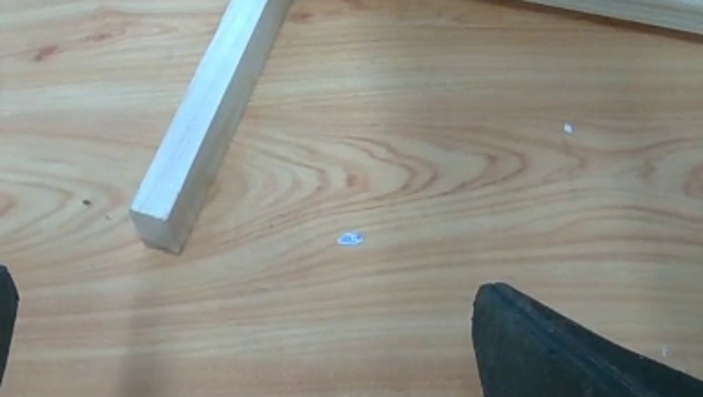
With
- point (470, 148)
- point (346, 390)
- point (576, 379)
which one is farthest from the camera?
point (470, 148)

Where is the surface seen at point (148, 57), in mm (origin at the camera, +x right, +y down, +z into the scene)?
(-75, -52, 282)

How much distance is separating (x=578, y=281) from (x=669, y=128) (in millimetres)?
67

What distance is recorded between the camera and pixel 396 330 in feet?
0.767

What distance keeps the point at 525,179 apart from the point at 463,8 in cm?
7.5

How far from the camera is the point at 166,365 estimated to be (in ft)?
0.737

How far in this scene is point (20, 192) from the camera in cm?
25.1

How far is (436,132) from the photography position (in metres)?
0.270

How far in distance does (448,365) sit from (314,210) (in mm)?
64

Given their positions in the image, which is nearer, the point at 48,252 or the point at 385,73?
the point at 48,252

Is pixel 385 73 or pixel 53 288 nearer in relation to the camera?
pixel 53 288

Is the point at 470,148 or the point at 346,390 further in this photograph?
the point at 470,148

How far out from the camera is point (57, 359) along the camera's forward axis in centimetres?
22.3

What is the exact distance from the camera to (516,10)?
0.979ft

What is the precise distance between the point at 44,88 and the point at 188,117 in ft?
0.224

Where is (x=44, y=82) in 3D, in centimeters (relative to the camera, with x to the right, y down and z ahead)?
(-11.2, -4.2, 27.4)

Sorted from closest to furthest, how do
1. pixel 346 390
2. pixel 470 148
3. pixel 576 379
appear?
pixel 576 379 < pixel 346 390 < pixel 470 148

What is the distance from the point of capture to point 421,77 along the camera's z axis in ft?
0.924

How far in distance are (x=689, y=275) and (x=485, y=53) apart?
0.100m

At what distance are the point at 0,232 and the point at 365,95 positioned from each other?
13.1cm

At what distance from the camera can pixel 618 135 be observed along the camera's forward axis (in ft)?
0.891

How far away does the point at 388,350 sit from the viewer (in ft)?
0.756

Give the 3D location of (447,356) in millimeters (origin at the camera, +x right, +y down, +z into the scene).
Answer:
(26, 45, 230)
